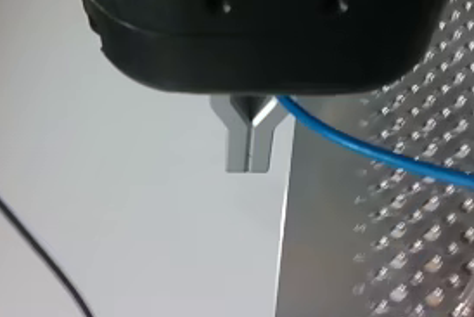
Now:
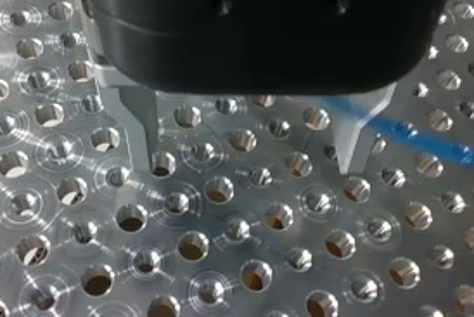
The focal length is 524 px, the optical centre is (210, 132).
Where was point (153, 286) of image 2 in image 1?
out of view
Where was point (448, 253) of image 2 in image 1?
out of view
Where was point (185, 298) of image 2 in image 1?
out of view
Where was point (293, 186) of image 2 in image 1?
out of view
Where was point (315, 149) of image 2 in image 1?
out of view
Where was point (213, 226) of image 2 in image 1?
out of view
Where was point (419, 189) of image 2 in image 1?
out of view
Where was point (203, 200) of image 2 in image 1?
out of view
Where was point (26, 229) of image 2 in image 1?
out of view
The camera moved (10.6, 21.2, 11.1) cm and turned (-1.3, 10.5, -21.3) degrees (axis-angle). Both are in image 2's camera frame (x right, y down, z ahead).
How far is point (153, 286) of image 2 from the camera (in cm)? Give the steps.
Same point in image 1: out of view, so can't triangulate
Depth by eye ≈ 14.8 cm
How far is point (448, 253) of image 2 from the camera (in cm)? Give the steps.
Same point in image 1: out of view, so can't triangulate
Depth by eye ≈ 16.3 cm
